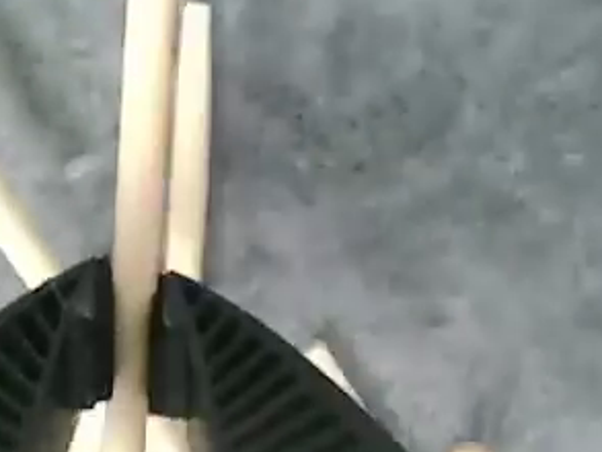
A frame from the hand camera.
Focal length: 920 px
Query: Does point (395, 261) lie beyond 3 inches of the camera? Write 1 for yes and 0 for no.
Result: 1
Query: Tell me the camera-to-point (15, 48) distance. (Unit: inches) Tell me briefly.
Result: Roughly 5.4 inches.
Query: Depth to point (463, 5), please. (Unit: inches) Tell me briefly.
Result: Maybe 5.5 inches.
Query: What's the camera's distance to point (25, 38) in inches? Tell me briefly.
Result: 5.4 inches from the camera.
